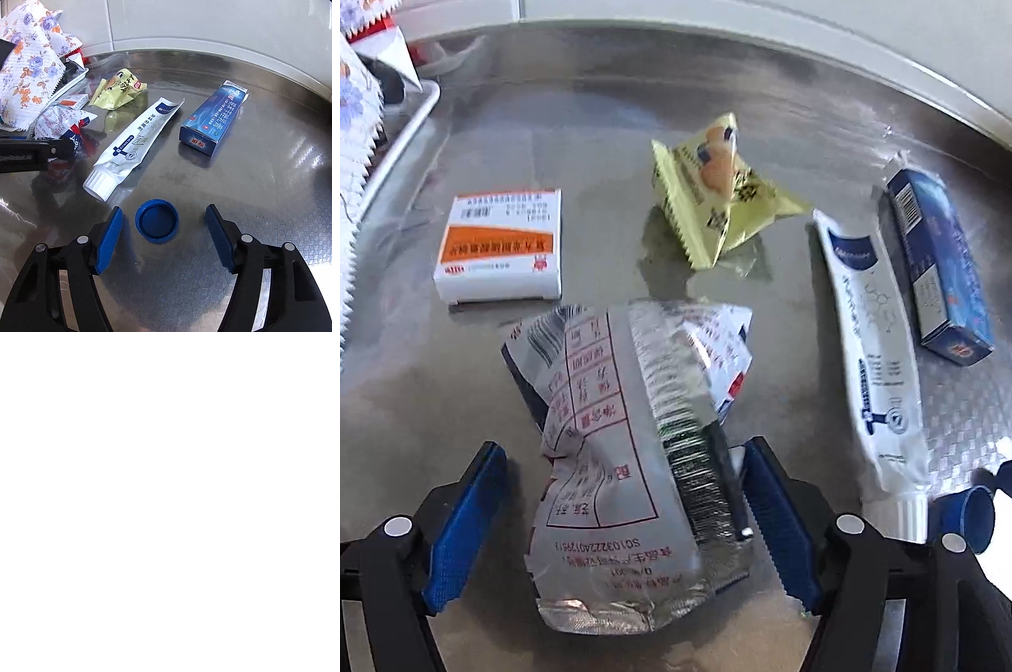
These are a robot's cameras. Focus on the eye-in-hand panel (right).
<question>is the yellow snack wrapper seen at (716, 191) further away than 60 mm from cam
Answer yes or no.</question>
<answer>Yes.</answer>
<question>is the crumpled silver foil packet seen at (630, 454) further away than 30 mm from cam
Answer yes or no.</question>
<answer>Yes.</answer>
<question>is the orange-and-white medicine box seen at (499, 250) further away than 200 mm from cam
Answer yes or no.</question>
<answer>No.</answer>
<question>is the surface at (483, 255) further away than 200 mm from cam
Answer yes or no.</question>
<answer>No.</answer>
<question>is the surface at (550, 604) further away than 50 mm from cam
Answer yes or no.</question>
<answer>Yes.</answer>
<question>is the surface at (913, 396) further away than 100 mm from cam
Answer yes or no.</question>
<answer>Yes.</answer>
